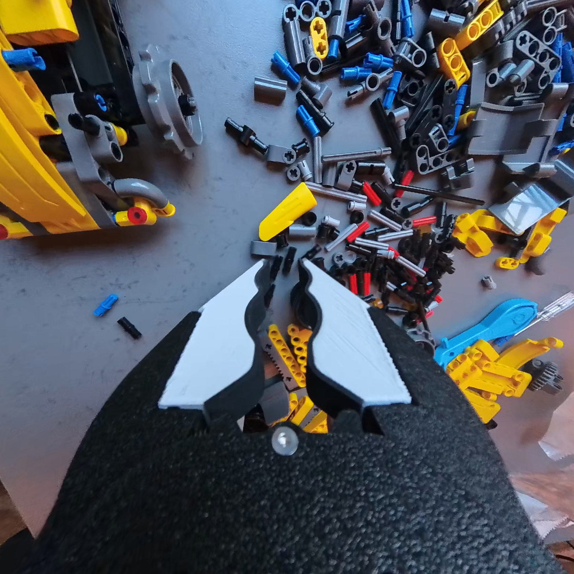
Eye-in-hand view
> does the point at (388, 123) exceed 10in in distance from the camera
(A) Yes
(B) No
(B) No
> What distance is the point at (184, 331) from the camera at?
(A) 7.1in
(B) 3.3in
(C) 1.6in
(B) 3.3in
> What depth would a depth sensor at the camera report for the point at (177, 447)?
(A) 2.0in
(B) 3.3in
(A) 2.0in
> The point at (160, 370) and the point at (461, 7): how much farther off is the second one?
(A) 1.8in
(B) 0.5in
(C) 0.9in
(A) 1.8in
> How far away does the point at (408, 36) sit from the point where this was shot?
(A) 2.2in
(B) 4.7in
(B) 4.7in
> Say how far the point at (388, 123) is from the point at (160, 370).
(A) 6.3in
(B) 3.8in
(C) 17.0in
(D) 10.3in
(A) 6.3in
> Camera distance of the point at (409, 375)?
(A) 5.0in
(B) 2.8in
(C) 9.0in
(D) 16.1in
(B) 2.8in
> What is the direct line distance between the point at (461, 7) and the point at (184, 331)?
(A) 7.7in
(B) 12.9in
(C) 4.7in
(A) 7.7in
